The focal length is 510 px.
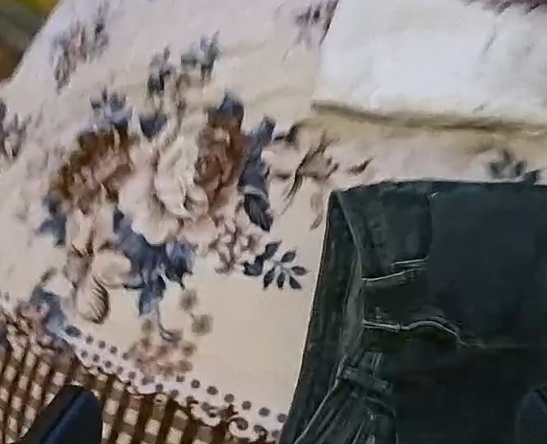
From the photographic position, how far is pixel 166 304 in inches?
21.33

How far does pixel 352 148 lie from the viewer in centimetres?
57.2

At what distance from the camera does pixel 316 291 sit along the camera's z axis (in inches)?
19.95

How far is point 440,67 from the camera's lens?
577 millimetres

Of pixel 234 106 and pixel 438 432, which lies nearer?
pixel 438 432

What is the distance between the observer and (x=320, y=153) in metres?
0.58

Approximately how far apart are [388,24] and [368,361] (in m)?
0.44

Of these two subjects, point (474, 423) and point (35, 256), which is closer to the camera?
point (474, 423)

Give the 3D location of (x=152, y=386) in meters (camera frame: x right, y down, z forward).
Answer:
(-0.130, 0.174, 0.505)

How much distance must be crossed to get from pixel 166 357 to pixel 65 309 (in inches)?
6.15

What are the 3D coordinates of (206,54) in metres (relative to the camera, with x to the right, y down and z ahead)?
(-0.099, -0.241, 0.693)

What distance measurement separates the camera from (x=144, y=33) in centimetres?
75.6

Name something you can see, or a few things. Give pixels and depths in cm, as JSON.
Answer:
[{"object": "folded white cloth", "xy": [436, 65], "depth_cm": 58.0}, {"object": "bed", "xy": [172, 193], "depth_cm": 60.2}]

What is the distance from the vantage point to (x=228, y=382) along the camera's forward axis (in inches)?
19.25

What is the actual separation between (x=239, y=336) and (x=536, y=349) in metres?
0.30

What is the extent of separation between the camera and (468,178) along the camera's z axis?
1.734 feet

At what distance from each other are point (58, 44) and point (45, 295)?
504mm
